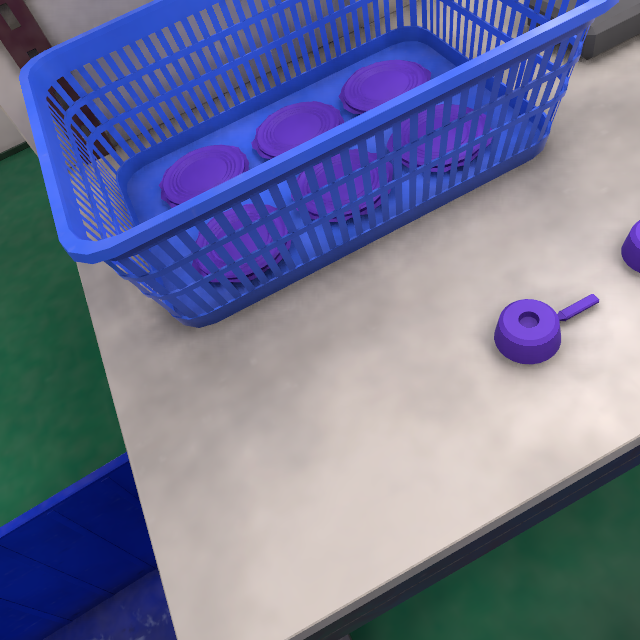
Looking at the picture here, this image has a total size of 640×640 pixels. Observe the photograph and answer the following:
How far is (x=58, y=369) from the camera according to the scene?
1.486 m

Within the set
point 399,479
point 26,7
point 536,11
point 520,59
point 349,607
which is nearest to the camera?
point 349,607

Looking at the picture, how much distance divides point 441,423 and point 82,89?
0.475 metres

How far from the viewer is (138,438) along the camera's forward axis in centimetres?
45.1

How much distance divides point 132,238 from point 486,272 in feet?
0.882

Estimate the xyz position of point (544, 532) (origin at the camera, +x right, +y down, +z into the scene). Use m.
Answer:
(0.387, 0.366, 1.015)

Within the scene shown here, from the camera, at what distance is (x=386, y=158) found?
0.436m

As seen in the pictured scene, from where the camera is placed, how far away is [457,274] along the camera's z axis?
0.473 meters

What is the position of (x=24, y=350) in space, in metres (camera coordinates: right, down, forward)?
(-0.779, 0.080, 1.552)

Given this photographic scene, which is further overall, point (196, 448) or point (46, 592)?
point (46, 592)

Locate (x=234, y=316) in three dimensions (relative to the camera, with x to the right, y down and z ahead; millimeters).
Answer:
(-73, -3, 501)

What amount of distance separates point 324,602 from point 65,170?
372mm

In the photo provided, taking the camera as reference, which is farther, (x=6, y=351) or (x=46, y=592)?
(x=6, y=351)

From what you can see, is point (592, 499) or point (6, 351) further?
point (6, 351)

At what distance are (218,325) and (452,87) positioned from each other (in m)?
0.259

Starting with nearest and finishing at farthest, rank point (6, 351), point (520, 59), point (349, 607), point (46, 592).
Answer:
point (349, 607)
point (520, 59)
point (46, 592)
point (6, 351)

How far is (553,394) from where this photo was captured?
39.7 centimetres

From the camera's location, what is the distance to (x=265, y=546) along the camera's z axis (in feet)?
1.252

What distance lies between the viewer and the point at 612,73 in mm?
571

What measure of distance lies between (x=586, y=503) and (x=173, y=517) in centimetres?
85.9

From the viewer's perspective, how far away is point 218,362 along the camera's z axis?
47.6 cm

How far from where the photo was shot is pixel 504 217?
0.497 metres

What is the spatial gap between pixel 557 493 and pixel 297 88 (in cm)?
50.9
